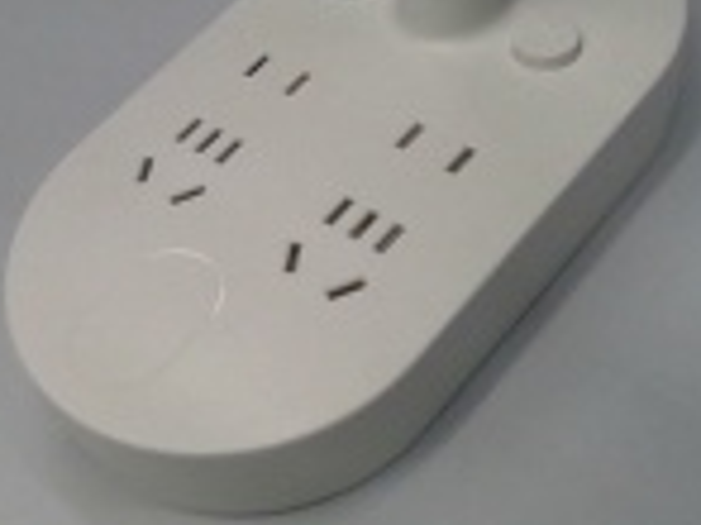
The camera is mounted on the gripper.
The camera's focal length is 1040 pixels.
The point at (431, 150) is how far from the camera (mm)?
Roughly 224 mm.
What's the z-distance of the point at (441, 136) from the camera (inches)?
I'd estimate 8.9 in.
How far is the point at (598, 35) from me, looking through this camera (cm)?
23.8 cm, roughly.
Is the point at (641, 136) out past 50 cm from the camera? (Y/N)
N.
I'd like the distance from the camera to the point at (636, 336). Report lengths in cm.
The point at (636, 336) sits about 22.8 cm away.
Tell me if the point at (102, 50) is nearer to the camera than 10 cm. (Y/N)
N.
